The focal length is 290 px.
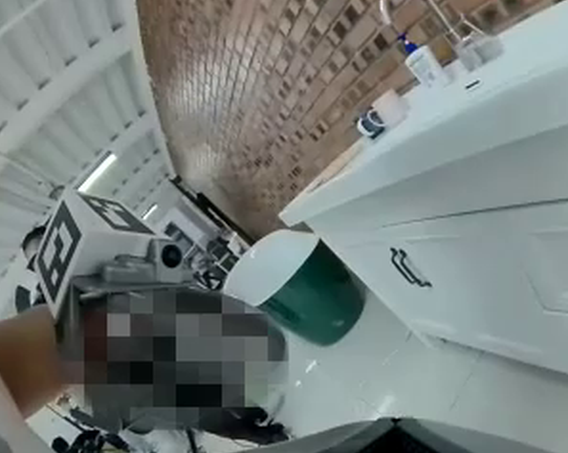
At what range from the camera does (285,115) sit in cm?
163.1

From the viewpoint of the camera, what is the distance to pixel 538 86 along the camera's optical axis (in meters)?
0.163

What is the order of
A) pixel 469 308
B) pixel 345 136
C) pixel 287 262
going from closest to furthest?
1. pixel 469 308
2. pixel 345 136
3. pixel 287 262

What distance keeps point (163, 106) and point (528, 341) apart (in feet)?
12.887

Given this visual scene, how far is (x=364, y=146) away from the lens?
0.964 meters

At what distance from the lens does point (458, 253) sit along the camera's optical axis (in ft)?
1.469

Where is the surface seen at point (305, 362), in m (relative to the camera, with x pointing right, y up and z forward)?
(0.101, -0.940, 1.927)

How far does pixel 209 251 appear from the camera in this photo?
5.870 meters

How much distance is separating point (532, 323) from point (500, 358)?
1.464ft

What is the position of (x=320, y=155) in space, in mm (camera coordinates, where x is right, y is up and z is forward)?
(189, 398, 1656)

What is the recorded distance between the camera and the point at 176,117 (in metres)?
3.342

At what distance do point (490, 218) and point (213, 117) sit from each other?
249.1 centimetres

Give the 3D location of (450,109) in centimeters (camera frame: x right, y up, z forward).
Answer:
(15.9, 12.9, 26.1)

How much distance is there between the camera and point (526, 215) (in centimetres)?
27.5

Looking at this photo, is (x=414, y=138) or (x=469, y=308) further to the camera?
(x=469, y=308)

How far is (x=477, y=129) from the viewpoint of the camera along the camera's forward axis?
9.30 inches

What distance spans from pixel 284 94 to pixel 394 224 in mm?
1176

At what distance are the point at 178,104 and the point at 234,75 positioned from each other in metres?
1.444

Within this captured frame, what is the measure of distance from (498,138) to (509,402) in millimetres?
816

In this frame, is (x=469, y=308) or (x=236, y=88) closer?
(x=469, y=308)

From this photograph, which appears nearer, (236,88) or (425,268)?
(425,268)

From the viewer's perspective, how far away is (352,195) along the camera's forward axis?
52.5 cm

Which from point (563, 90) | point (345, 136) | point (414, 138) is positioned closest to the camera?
point (563, 90)
